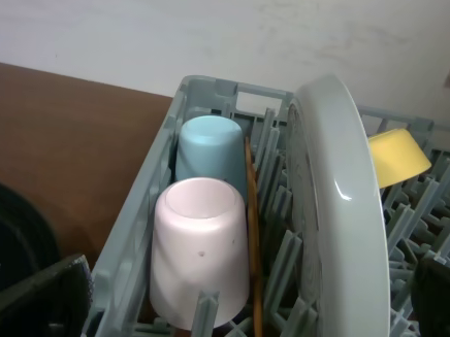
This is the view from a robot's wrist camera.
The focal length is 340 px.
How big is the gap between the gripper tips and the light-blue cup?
0.20 metres
